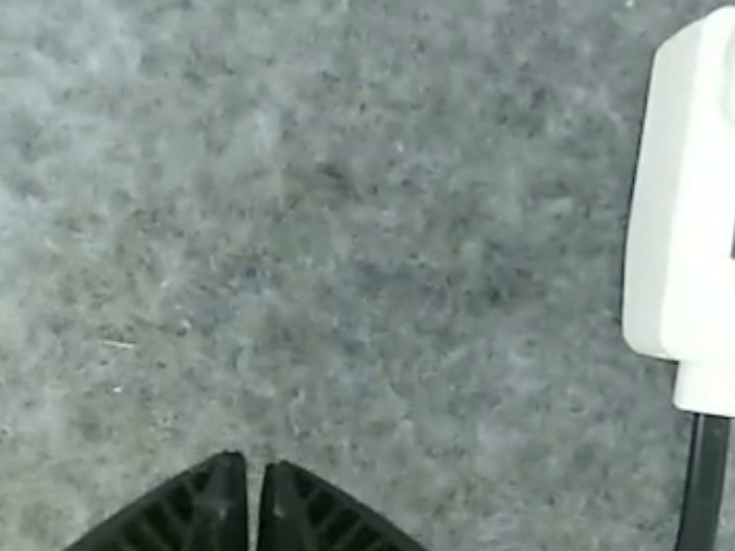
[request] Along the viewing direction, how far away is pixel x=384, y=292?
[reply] 14.9 centimeters
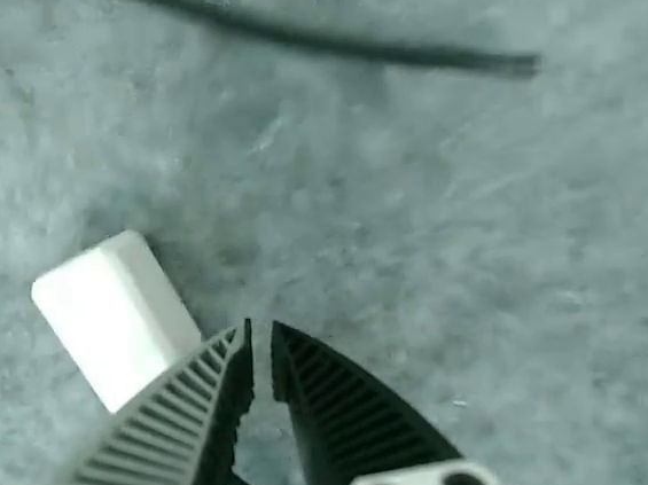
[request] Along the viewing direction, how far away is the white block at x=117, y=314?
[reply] 12.4 centimeters
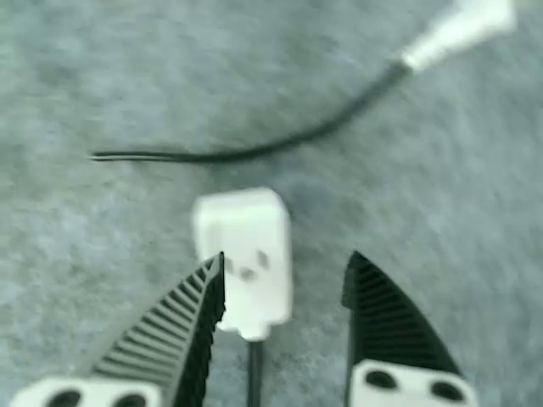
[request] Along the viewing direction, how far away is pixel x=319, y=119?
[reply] 15.8 centimeters
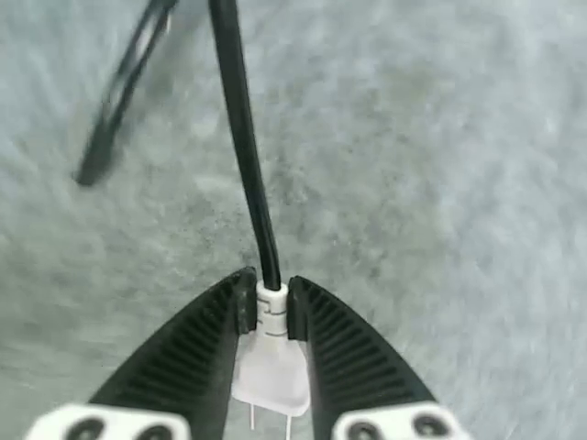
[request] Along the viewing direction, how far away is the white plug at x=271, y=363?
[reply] 12.6 centimeters
